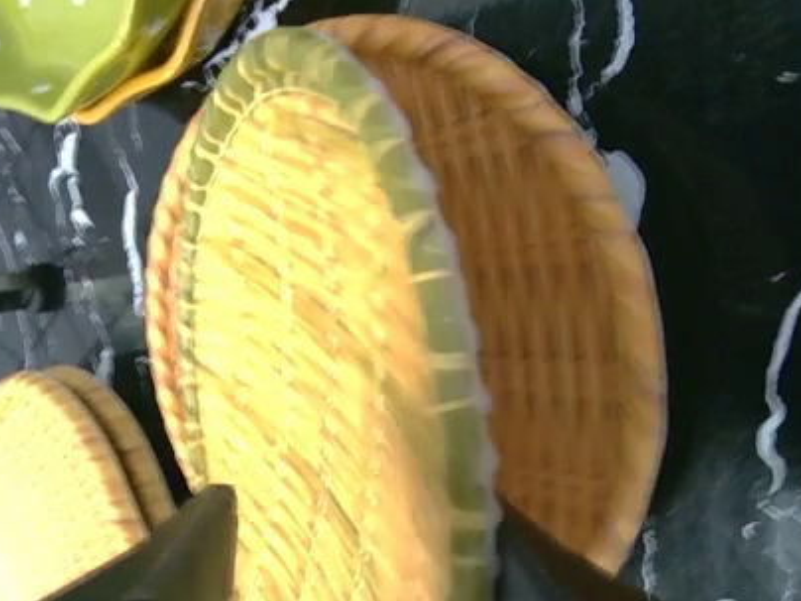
How far in the gripper's pointing direction does the green plate located at (x=56, y=6) lie beyond the fingertips? Reply in plain English.
Approximately 18.4 centimeters.
what's the side-to-side gap from the fingers to the green plate located at (x=56, y=6)
Reply in plain English.
Around 9.7 centimeters to the left.
